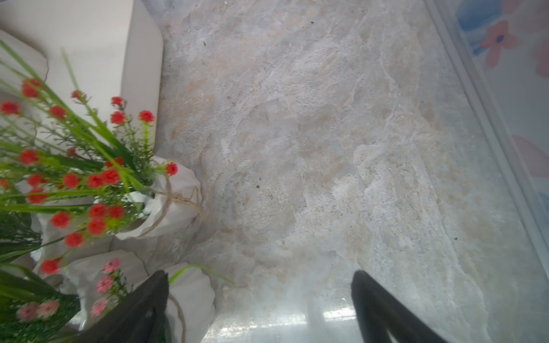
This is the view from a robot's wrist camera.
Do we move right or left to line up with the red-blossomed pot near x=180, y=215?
The answer is left.
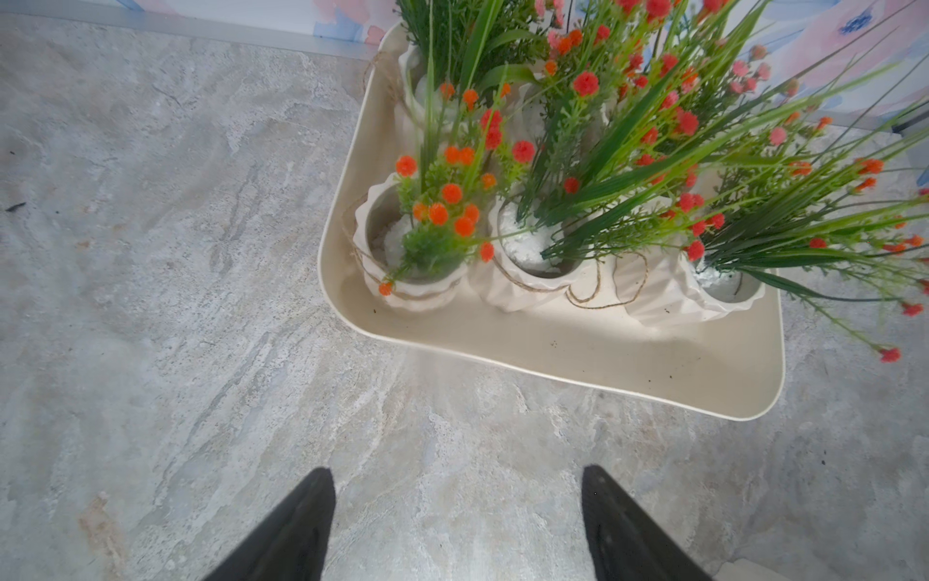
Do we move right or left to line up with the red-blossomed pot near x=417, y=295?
The answer is left.
